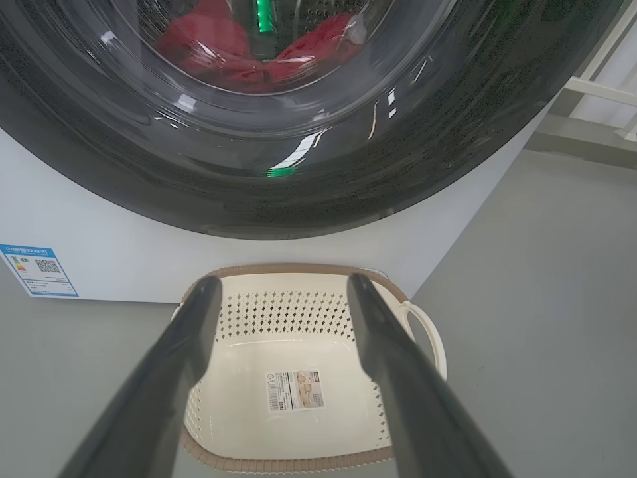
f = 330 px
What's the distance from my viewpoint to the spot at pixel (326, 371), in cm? 47.7 cm from the camera.
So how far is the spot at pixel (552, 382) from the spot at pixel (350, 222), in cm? Roughly 54.8 cm in a straight line.
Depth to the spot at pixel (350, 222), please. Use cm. Close to 36.0 cm.
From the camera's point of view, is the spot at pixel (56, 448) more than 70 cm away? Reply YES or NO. NO
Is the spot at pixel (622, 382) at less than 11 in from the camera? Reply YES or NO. NO
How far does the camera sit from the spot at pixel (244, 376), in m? Roughly 0.437 m.
